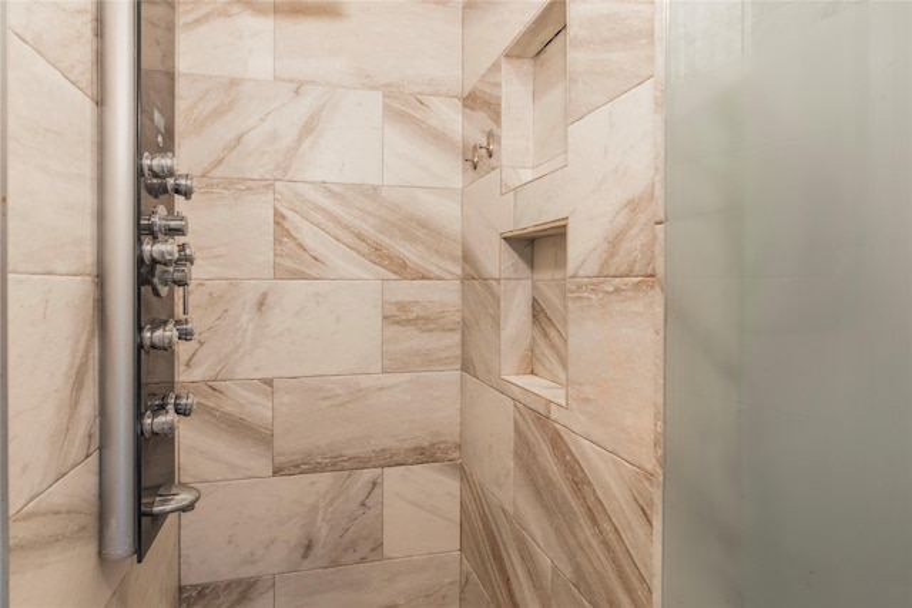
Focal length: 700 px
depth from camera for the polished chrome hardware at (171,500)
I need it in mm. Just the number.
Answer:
1240
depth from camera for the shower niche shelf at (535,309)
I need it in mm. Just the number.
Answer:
1729
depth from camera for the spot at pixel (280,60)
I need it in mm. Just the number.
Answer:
1862
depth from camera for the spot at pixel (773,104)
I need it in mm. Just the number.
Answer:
819
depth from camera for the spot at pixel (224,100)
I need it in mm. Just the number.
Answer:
1822
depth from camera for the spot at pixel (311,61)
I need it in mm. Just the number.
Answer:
1890
